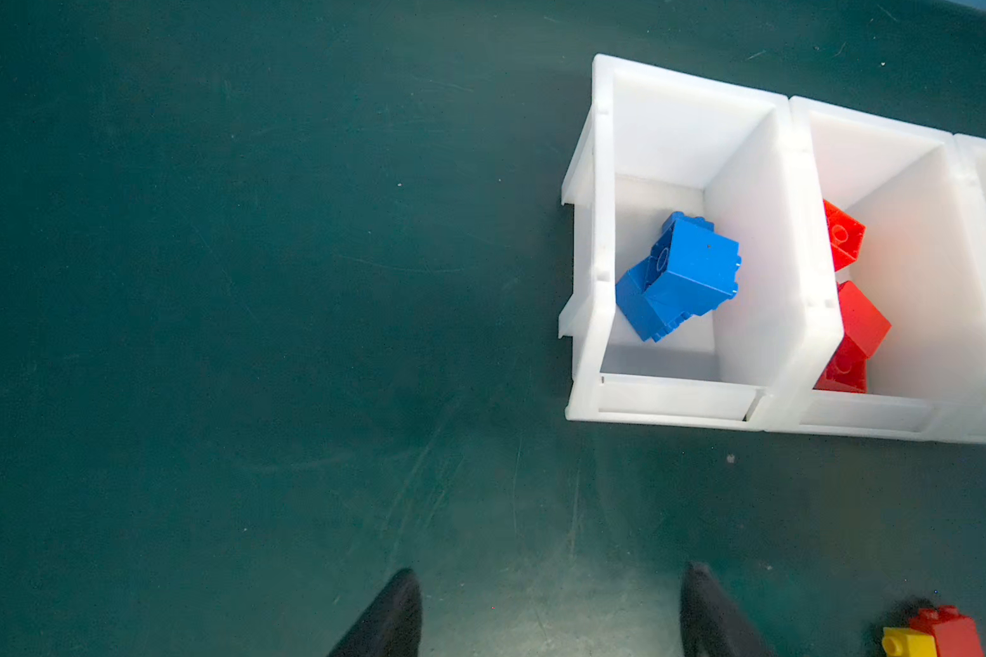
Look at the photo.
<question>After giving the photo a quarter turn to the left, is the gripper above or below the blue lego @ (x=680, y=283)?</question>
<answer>below</answer>
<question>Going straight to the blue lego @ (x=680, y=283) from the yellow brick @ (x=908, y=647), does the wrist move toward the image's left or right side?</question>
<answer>left</answer>
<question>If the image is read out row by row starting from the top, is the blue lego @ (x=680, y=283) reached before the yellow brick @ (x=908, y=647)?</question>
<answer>yes</answer>
